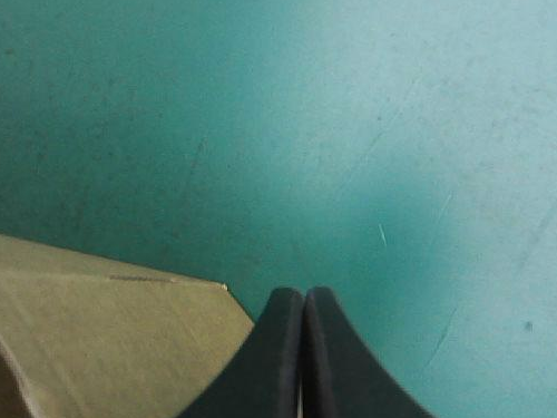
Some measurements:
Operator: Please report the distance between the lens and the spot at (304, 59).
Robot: ~10.2in
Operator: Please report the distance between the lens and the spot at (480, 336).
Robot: ~9.8in
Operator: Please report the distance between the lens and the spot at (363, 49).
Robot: ~9.9in
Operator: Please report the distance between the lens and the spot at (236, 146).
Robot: ~10.6in
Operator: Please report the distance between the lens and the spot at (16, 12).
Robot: ~11.4in
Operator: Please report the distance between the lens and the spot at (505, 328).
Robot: ~9.7in
